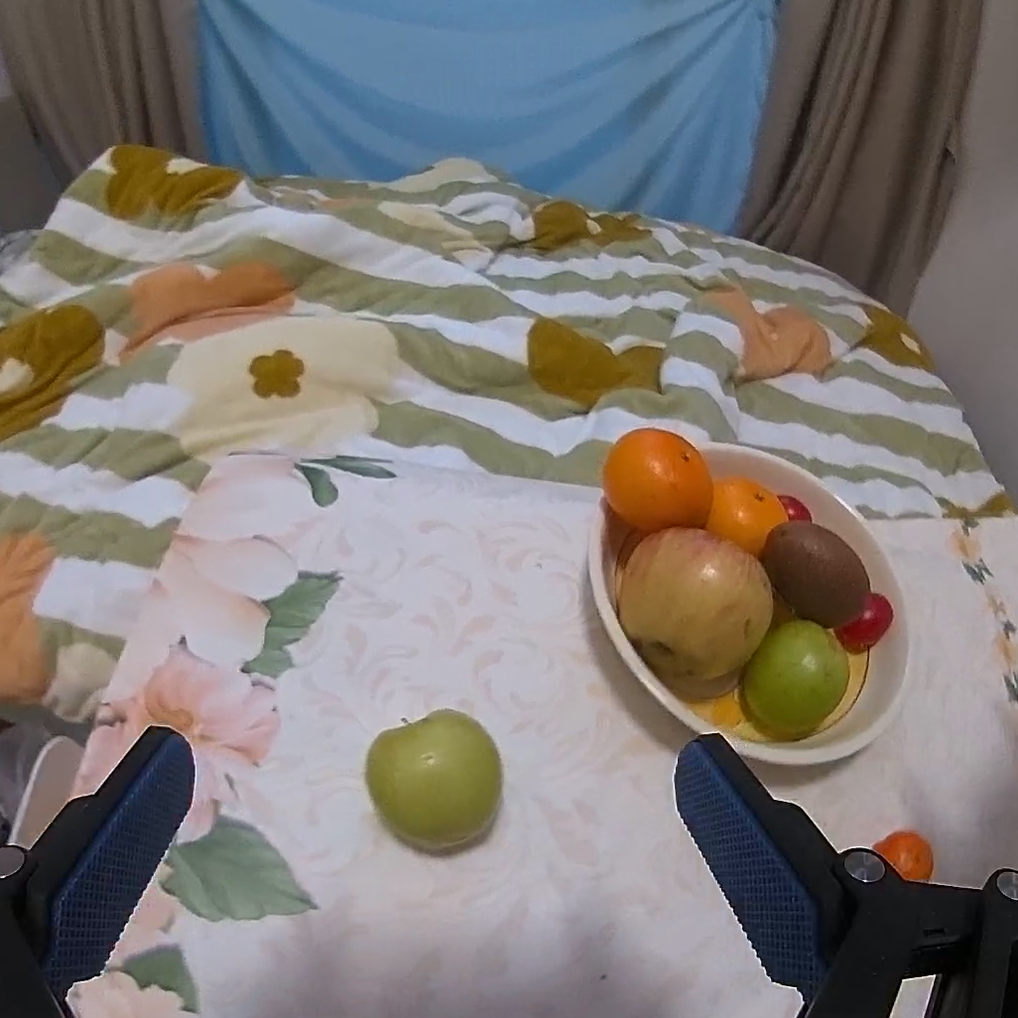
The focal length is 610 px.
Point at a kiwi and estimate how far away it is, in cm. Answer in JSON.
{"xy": [814, 569], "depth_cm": 24.6}
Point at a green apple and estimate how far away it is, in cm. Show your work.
Position in the image: (433, 774)
Edges: (375, 807), (500, 758)
Size in pixels = √((500 - 375)² + (807 - 758)²) = 134 px
Actual size ≈ 5.2 cm
Distance = focal length × actual size / size in pixels = 610 × 5.2 / 134 = 23.7 cm
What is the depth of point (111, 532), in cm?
57.8
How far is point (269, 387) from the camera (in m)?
0.675
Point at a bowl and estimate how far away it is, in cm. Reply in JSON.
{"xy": [879, 671], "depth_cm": 27.1}
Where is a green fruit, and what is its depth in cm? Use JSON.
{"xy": [797, 676], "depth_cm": 24.2}
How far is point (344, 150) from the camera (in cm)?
123.0
